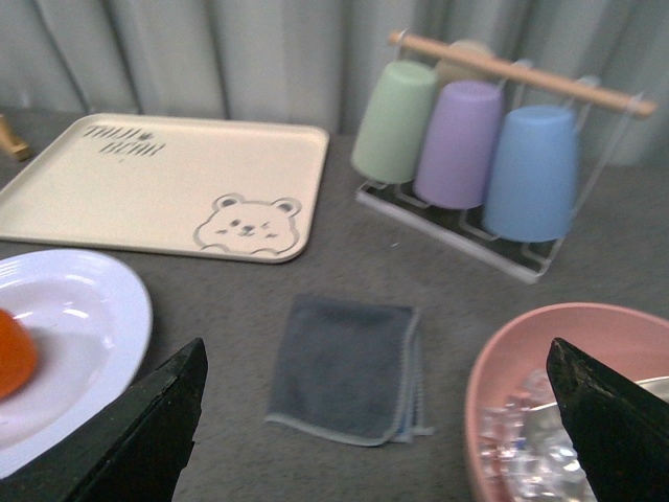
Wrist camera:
Question: Suppose the orange near column 17, row 347 and the purple cup near column 463, row 130 swapped spots. In the image, which side of the orange near column 17, row 347 would the purple cup near column 463, row 130 then be on: right or left?
Answer: left

Question: Scanning the photo bottom row first and moving up, which gets encountered earlier, the purple cup near column 463, row 130 or the orange near column 17, row 347?
Answer: the orange

Question: To measure how far the purple cup near column 463, row 130 is from the gripper, holding the tape's zero end at the gripper, which way would the tape run as seen from the camera, left or right?
Answer: right

